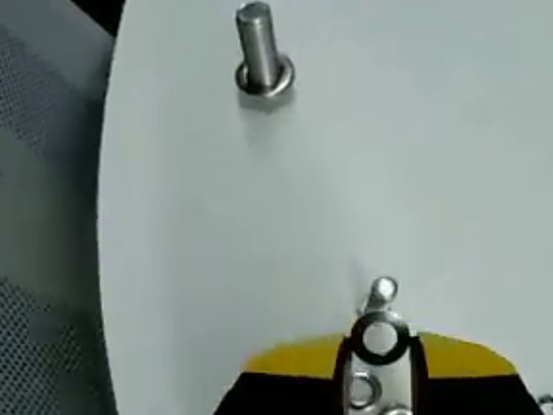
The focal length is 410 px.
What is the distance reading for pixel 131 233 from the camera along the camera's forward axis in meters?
0.23

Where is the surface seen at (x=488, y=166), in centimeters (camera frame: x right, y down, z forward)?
(12.3, -2.2, 21.3)

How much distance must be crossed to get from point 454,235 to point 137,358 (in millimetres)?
182

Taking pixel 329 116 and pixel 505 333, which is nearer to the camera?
pixel 505 333

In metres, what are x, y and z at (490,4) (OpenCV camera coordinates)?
(0.170, -0.165, 0.267)

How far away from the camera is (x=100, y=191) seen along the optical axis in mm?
243

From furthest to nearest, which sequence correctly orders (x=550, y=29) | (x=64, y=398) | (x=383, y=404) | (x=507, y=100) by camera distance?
(x=550, y=29), (x=507, y=100), (x=64, y=398), (x=383, y=404)

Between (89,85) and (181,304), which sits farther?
(89,85)

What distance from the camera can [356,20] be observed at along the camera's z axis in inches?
10.78

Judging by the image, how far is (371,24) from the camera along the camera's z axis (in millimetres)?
271

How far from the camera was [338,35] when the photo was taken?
0.885 feet

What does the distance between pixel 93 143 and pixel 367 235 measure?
209 mm

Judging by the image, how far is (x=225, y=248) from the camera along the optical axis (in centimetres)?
21.7

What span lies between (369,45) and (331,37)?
0.094ft

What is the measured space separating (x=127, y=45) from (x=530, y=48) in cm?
31.9

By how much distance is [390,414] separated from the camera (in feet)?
0.56

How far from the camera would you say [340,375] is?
0.09m
